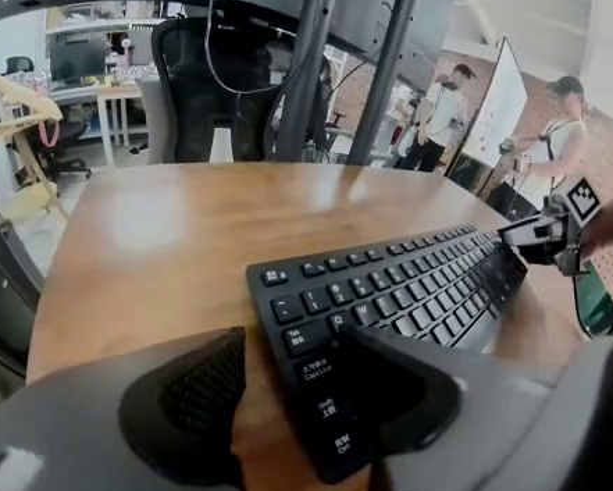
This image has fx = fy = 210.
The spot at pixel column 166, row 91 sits 534 mm from the camera.
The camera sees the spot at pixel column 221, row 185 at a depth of 252 mm.
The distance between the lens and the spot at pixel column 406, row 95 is 2715 mm.
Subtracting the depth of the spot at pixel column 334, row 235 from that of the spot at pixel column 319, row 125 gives 753 mm.
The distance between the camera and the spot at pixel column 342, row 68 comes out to 2599 mm.
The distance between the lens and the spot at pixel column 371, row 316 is 119 mm.
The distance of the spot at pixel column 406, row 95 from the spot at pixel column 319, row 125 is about 2926 mm.
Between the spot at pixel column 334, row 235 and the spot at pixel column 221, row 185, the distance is 157 mm.
